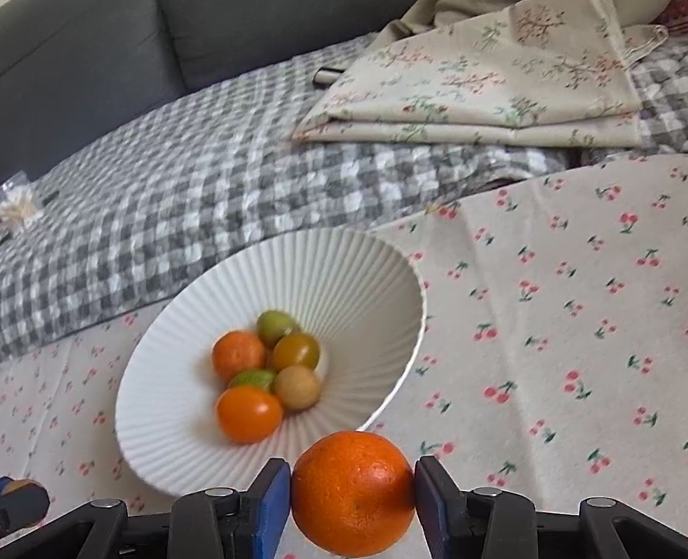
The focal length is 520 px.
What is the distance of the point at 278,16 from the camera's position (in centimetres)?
78.2

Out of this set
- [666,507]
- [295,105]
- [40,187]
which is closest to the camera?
[666,507]

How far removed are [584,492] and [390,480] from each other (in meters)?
0.141

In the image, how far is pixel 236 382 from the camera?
1.019 feet

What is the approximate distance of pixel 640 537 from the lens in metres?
0.069

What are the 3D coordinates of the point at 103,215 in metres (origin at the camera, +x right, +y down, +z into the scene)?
(-0.264, -0.076, 0.533)

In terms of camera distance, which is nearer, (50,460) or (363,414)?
(363,414)

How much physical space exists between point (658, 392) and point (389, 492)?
0.184m

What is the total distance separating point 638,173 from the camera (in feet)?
1.084

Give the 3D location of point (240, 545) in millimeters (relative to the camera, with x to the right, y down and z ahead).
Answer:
(-19, 48, 86)

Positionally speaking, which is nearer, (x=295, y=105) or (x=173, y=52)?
(x=295, y=105)

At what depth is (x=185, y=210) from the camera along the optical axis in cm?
47.9

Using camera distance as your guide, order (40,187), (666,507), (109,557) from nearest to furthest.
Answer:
1. (109,557)
2. (666,507)
3. (40,187)

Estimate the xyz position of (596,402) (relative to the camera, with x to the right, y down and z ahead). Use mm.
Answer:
(131, 61, 241)

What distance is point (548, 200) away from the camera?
35.1cm

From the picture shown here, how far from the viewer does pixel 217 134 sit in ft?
1.954

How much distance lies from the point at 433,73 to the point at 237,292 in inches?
11.74

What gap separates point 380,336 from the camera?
0.304m

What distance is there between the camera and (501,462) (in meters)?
0.240

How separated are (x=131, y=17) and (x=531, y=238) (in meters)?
0.876

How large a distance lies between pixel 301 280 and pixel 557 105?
250mm

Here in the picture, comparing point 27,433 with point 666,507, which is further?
point 27,433

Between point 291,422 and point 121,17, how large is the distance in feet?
2.964
